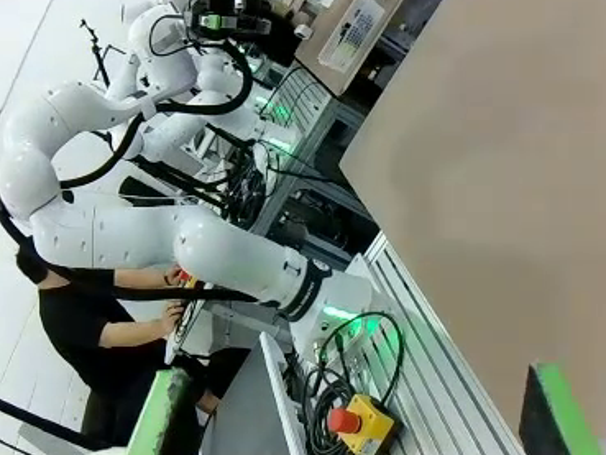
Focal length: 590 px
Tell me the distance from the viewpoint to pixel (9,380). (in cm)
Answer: 258.7cm or so.
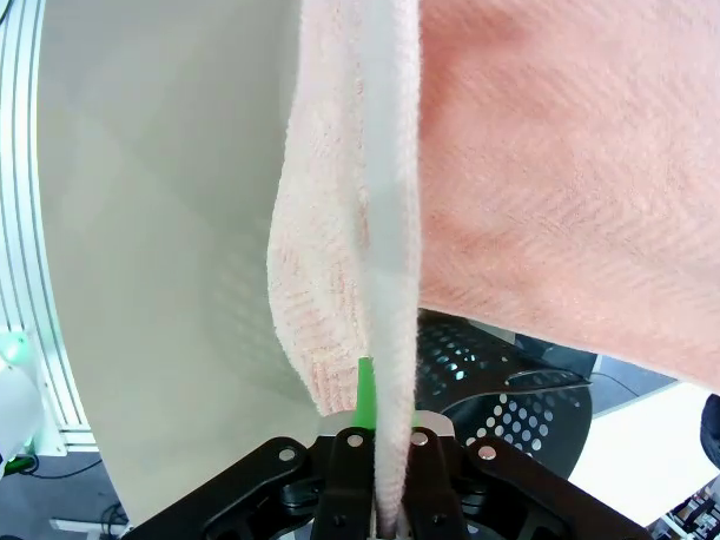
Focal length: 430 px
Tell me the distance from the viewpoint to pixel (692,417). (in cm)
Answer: 85.5cm or so.
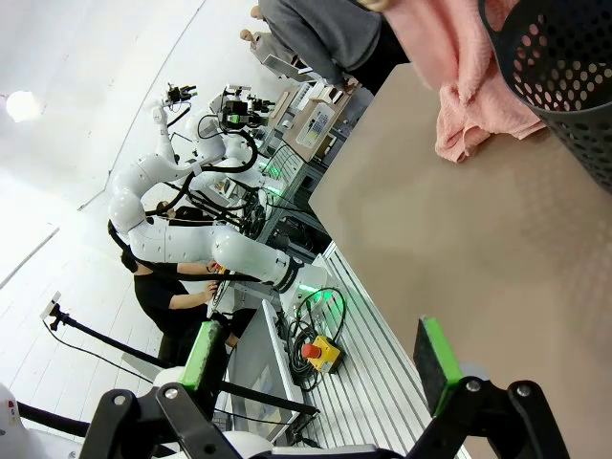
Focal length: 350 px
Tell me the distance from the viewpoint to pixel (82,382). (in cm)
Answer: 184.4cm or so.
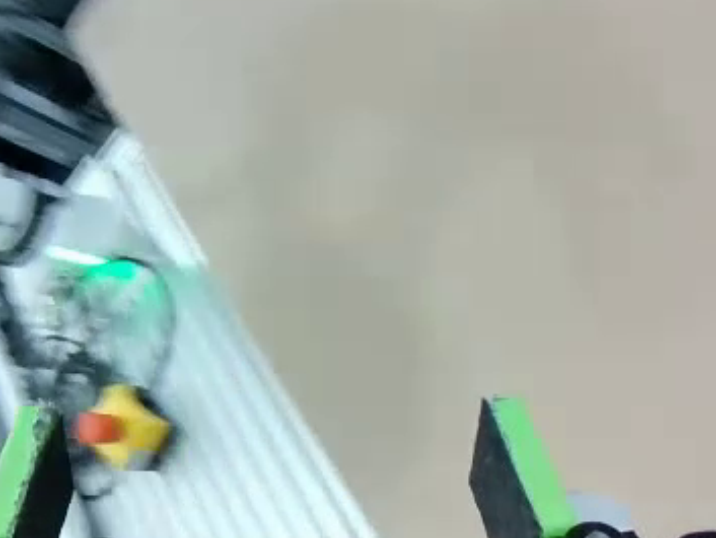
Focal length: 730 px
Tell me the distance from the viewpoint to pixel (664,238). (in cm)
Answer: 45.1cm or so.
